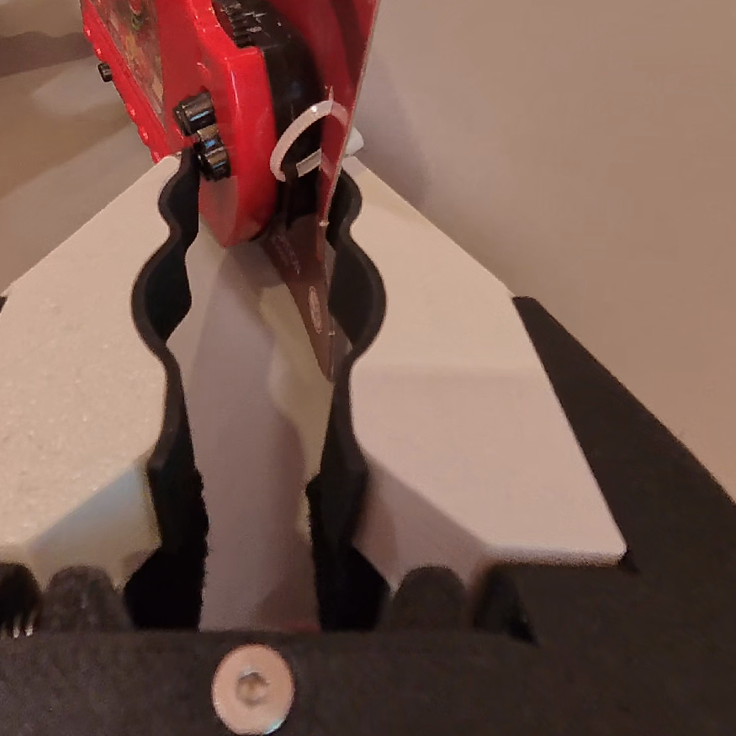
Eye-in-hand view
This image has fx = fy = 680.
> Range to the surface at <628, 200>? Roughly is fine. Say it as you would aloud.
Eighteen centimetres.
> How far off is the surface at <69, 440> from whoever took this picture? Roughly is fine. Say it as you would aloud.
Seven centimetres.
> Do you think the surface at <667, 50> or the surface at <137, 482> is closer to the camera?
The surface at <137, 482>.
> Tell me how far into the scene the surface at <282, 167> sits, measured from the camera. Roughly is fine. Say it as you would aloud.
Twelve centimetres.
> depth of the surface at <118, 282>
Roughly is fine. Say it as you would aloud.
Nine centimetres.
